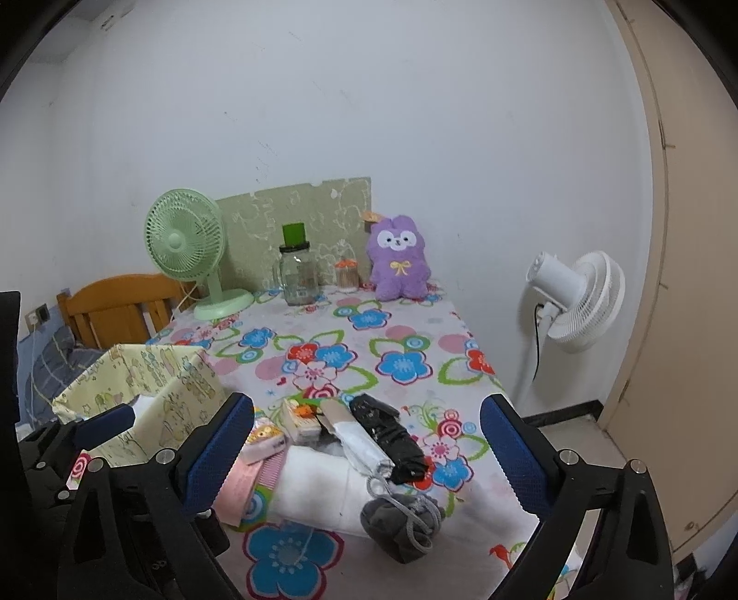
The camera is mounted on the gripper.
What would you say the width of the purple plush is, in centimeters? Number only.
12.0
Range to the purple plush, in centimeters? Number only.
62.9
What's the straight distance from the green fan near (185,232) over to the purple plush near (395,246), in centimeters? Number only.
46.9
